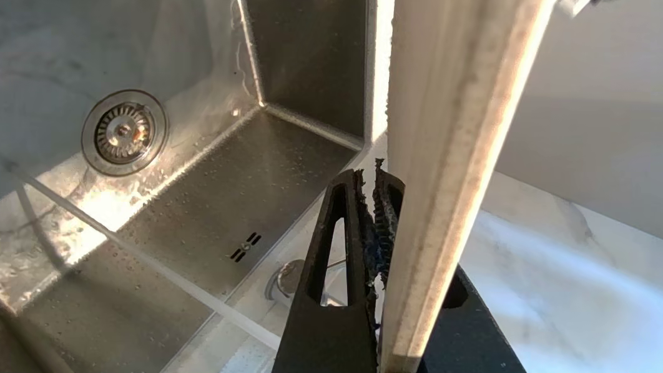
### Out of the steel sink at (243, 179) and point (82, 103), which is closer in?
Point (82, 103)

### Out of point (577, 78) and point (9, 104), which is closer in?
Point (9, 104)

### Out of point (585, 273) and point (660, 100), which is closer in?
Point (660, 100)

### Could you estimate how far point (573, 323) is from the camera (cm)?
56.4 centimeters

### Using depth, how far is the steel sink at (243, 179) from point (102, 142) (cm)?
19.5 centimeters

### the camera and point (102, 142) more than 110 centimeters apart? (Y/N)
N

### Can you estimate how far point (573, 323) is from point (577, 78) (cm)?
35.1 centimeters

